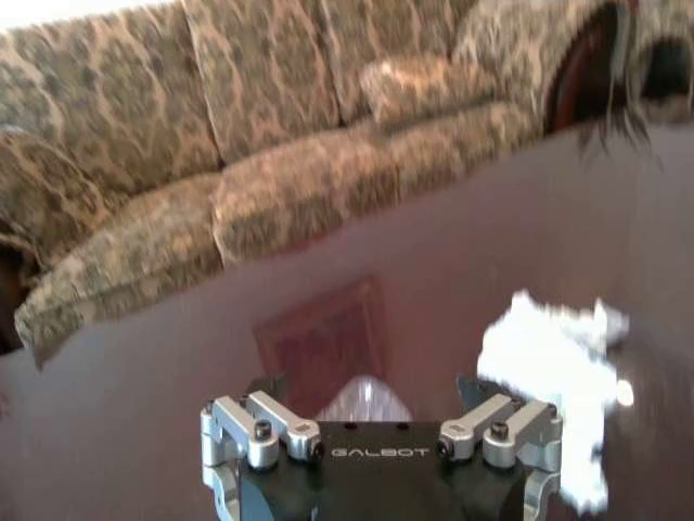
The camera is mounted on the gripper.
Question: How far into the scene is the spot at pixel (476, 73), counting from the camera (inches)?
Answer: 49.7

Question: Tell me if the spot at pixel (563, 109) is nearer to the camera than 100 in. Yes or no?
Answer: Yes

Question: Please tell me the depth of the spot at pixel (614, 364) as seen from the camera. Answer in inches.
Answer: 12.8

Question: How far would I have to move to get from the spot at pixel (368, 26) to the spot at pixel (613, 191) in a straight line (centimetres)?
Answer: 123.6

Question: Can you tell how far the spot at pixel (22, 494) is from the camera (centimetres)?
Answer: 36.9

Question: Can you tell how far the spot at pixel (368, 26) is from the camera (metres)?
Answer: 1.527

